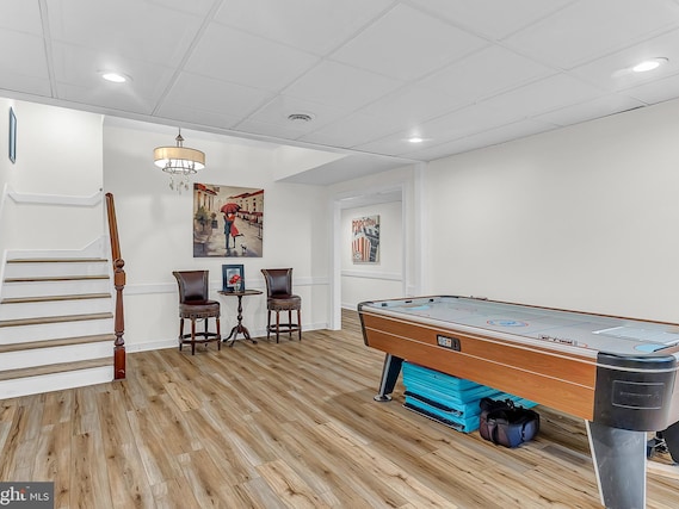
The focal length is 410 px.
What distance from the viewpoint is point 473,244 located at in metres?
4.32

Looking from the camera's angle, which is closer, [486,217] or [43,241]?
[486,217]

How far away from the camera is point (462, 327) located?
2608 millimetres

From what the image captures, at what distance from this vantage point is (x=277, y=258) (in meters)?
6.47

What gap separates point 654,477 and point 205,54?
3471 mm

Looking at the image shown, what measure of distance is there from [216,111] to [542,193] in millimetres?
2846

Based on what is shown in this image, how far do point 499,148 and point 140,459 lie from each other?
3.92m

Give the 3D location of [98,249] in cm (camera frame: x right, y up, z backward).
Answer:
(-307, 6, -538)

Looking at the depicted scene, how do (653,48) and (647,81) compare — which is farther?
(647,81)

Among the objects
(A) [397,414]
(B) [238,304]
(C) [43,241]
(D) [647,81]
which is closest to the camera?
(D) [647,81]

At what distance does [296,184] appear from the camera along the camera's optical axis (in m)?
6.59

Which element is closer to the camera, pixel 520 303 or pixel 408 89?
pixel 408 89

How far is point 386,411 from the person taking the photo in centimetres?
333

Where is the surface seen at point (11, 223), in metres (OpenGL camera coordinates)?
(-3.73, 0.35, -4.84)

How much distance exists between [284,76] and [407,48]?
2.59 ft

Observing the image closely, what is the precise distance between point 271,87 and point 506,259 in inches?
105

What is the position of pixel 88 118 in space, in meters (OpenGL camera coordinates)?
(-3.08, 1.68, -5.21)

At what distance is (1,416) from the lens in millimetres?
3302

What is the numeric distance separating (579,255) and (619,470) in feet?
6.09

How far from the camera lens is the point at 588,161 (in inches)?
130

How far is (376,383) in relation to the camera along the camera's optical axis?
4.07 m

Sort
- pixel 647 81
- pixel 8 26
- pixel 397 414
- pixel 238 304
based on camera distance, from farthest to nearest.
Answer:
pixel 238 304, pixel 397 414, pixel 647 81, pixel 8 26

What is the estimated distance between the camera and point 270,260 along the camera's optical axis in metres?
6.41
